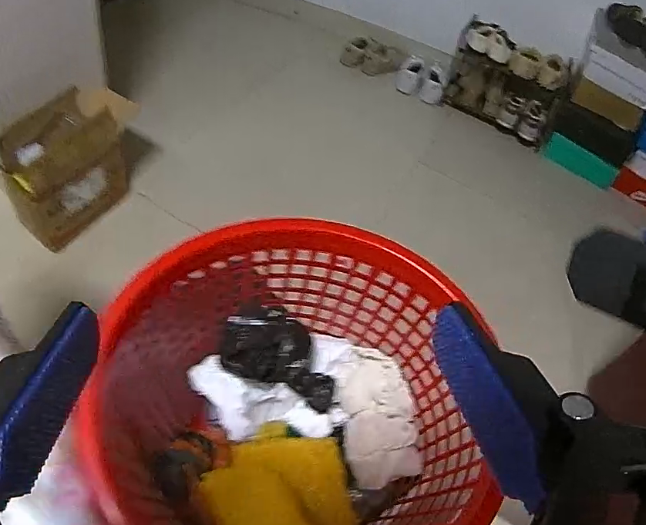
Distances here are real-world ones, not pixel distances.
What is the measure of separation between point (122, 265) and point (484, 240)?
911mm

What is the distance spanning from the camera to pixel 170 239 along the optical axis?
106.4cm

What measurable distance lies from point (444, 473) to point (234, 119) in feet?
4.248

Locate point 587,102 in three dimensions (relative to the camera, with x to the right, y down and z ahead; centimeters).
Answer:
(89.8, -48.3, 134.4)

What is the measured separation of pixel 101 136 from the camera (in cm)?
92.4

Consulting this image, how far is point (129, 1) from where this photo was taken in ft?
5.898

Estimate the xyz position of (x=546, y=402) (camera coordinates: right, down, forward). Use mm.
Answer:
(43, 28, 81)

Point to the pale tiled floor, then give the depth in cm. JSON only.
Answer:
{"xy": [303, 136], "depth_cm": 136.9}

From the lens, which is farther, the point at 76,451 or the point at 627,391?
the point at 627,391

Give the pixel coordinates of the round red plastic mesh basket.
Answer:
(180, 290)

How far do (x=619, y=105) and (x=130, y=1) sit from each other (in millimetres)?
2049

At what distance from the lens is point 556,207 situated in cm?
136.1

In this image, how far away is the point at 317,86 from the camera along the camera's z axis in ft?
5.067

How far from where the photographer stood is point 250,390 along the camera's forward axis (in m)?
0.280

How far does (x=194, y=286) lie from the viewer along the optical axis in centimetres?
25.5

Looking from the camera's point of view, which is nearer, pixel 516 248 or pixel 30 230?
pixel 30 230

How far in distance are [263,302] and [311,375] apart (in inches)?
2.13

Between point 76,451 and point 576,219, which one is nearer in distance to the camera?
point 76,451

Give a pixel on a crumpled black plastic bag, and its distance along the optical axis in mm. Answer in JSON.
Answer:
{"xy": [264, 344], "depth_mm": 270}

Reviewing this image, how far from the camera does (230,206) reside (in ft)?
3.796
